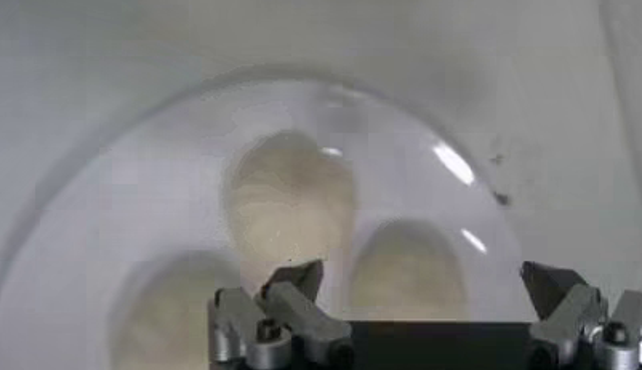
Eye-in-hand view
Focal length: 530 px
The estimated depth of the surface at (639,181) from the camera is 39.0 centimetres.
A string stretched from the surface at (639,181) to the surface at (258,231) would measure 30.0 centimetres.
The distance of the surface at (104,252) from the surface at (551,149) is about 30.6 centimetres.
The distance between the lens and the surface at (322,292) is 33.4 centimetres.
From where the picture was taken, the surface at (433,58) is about 37.0 centimetres away.
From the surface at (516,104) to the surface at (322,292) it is 19.7 centimetres.
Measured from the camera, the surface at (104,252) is 31.4 centimetres away.
